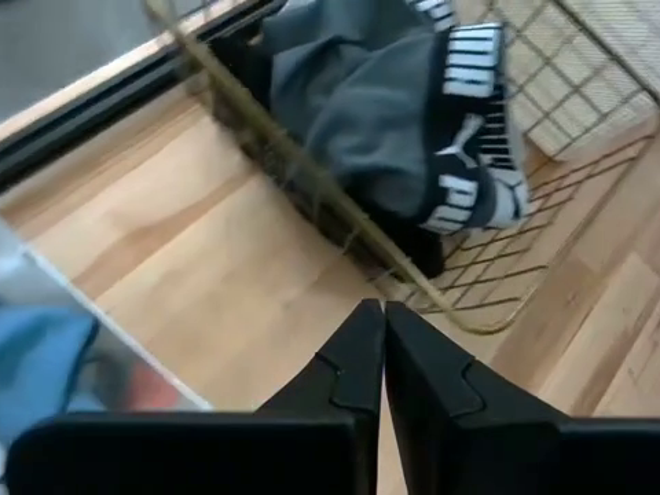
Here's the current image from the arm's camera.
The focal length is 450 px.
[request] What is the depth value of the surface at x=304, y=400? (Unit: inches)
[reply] Somewhere near 2.4 inches.
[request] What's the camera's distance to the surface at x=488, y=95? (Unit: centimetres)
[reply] 25.0 centimetres, roughly.
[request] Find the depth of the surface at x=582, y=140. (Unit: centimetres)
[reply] Looks like 36.7 centimetres.
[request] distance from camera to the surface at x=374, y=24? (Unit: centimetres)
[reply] Somewhere near 26.5 centimetres.
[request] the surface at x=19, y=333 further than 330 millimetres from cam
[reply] no
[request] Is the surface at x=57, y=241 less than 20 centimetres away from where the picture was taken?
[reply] no
